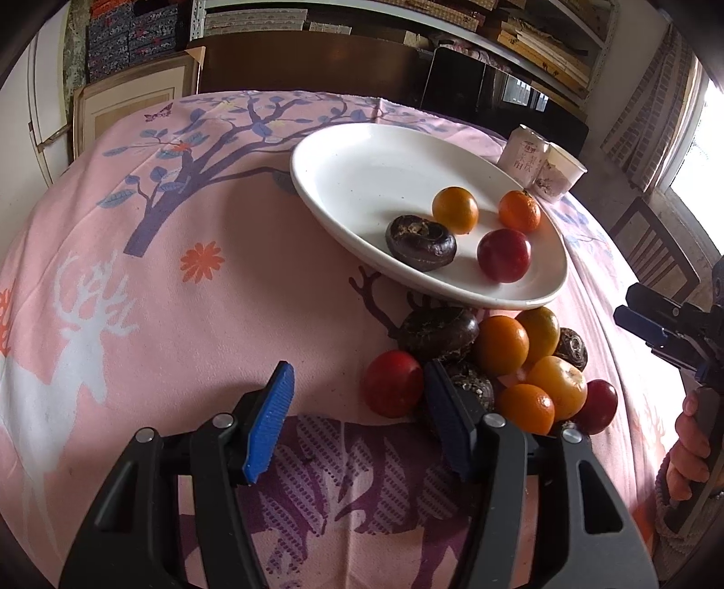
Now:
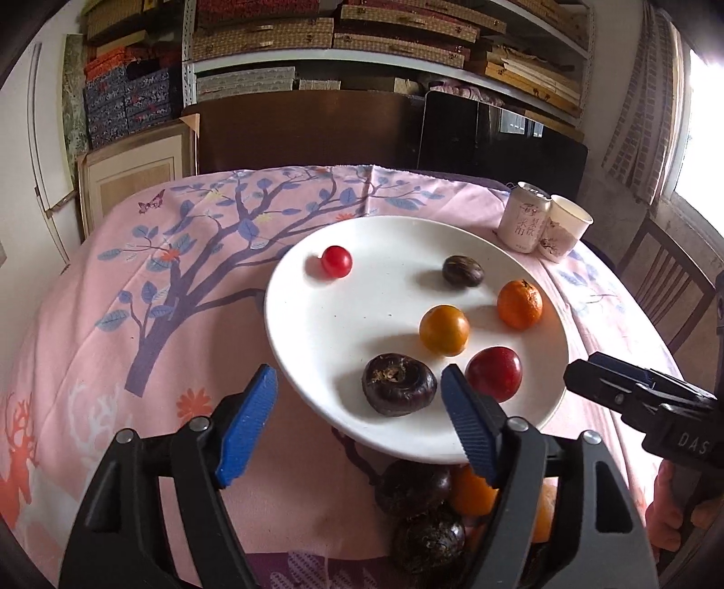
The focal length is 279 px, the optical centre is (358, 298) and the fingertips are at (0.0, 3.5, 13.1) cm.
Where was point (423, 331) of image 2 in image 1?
[436, 207]
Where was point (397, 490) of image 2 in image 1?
[425, 326]
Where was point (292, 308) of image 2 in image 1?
[312, 177]
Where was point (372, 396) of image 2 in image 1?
[399, 249]
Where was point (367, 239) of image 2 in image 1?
[380, 140]
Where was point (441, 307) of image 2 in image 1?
[454, 188]
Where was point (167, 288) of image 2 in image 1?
[178, 170]
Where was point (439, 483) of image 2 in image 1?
[468, 325]
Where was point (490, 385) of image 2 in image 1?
[502, 259]
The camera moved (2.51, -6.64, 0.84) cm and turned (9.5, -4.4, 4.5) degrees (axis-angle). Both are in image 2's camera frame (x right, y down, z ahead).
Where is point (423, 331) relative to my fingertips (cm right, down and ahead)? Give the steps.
Same point in image 1: (436, 207)
Lens distortion: too large to triangulate
Depth by eye ~ 19.4 cm
Right of the camera ~ 4.7 cm
Down from the camera ~ 2.3 cm
From the fingertips = (right, down, depth) - fingertips = (4.7, 2.3, 19.4) - (0.0, 3.5, 13.1) = (4.7, -1.2, 6.3) cm
Would closing now pinch that exact spot? no
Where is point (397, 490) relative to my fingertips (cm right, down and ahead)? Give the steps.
Same point in image 1: (425, 326)
Lens distortion: too large to triangulate
Depth by eye ~ 11.7 cm
Right of the camera ~ 2.0 cm
Down from the camera ~ 9.8 cm
From the fingertips = (right, down, depth) - fingertips = (2.0, 9.8, 11.7) - (0.0, 3.5, 13.1) = (2.0, 6.3, -1.4) cm
Would closing now pinch that exact spot? no
